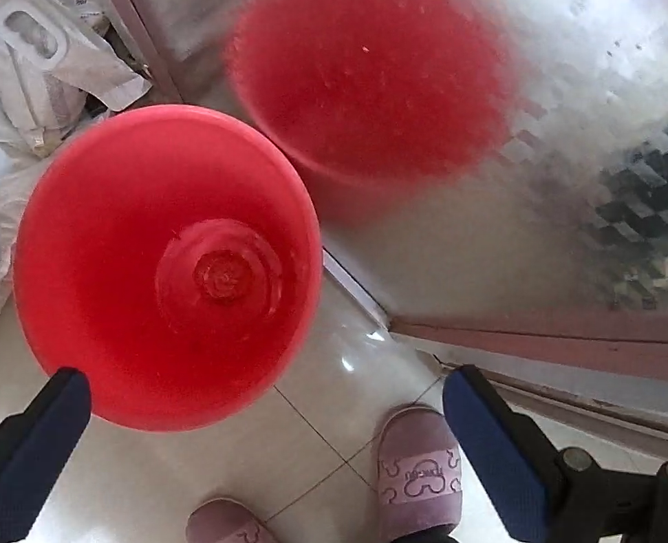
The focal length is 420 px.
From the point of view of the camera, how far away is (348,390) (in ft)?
1.606

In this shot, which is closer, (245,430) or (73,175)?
(73,175)

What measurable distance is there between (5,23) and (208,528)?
569mm

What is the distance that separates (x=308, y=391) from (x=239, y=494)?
166mm

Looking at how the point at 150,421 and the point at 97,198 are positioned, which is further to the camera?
the point at 97,198

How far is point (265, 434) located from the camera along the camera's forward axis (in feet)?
1.577

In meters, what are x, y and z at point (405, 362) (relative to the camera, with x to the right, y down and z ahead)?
(0.088, 0.109, 0.493)

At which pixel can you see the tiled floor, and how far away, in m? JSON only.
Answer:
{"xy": [321, 474], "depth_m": 0.482}

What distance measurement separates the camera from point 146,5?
0.683 feet

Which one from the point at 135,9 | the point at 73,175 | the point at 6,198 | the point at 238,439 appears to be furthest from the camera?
the point at 238,439

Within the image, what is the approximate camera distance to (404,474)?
440 mm

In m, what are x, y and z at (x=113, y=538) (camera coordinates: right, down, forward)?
(-0.293, 0.391, 0.447)

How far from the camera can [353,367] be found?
1.609 feet

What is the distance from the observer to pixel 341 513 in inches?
18.86

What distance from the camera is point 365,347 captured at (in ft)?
1.612

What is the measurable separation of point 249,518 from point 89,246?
369 millimetres

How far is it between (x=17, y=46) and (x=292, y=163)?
0.251 m

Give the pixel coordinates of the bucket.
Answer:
[170, 268]

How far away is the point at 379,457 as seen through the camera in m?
0.462
